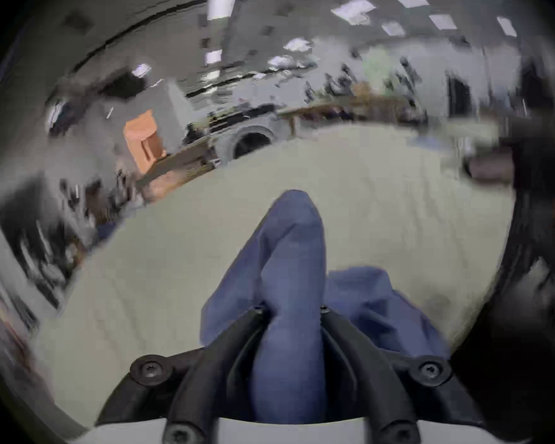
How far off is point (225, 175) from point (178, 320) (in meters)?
0.596

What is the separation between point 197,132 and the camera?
237.1 cm

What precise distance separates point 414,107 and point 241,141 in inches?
152.27

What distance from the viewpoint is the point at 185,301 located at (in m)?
0.239

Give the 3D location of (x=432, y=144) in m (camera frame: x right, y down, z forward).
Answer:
(0.549, -0.280, 0.445)

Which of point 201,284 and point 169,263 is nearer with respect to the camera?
point 201,284

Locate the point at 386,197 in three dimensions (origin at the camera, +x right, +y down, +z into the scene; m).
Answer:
(0.202, -0.045, 0.292)

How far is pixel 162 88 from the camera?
4.013 metres

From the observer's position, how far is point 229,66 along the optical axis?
18.072 ft

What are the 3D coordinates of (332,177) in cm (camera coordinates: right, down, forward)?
(13.1, -10.6, 41.1)

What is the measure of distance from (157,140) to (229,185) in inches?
247.58

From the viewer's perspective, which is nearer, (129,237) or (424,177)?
(424,177)

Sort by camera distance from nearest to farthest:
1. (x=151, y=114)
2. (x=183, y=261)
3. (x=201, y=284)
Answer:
(x=201, y=284) → (x=183, y=261) → (x=151, y=114)

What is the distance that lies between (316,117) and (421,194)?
6.243 meters

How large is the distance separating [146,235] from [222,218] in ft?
1.059

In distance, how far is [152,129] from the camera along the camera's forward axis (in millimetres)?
4553

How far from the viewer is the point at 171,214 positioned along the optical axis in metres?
0.559

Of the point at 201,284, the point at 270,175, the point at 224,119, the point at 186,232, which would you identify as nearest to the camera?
the point at 201,284

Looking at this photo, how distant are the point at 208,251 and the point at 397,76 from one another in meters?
4.452

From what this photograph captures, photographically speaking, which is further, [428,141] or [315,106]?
[315,106]

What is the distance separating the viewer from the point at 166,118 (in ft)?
14.946

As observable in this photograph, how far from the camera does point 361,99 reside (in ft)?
4.796

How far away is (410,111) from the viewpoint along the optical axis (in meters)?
2.590
